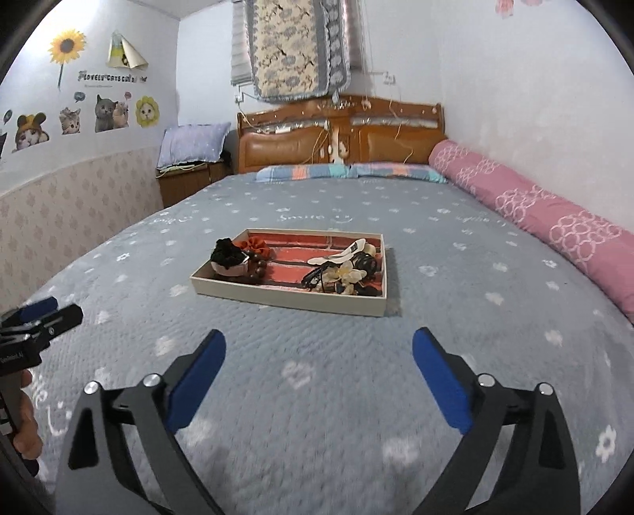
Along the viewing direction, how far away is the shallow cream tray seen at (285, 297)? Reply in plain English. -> The depth is 0.354 meters.
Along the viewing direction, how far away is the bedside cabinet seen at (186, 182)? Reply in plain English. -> The depth is 1.759 meters.
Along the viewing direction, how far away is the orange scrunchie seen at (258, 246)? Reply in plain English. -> The depth is 0.508 meters.
